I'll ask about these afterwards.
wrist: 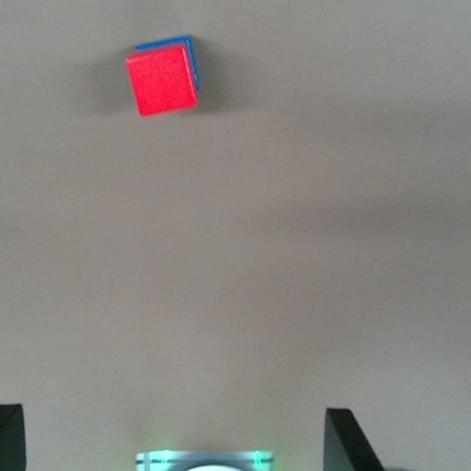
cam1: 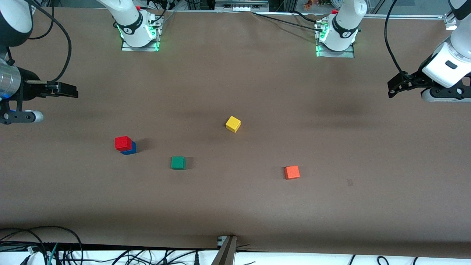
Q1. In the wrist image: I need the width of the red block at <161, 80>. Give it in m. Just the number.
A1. 0.049

